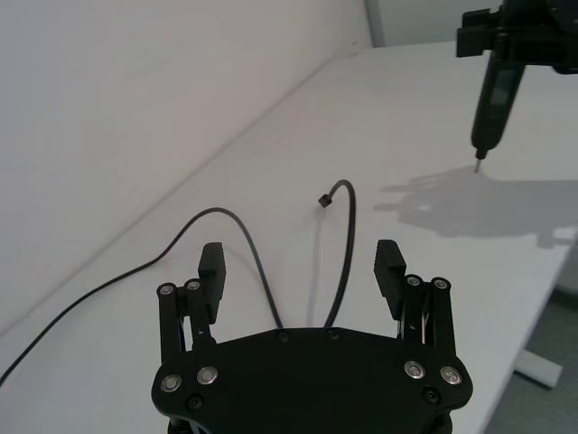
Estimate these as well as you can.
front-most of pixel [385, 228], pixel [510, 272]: Pixel [510, 272]
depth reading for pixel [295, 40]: 75.7 cm
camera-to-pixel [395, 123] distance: 56.8 cm
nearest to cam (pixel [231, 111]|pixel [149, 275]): Pixel [149, 275]
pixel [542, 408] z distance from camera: 76.5 cm
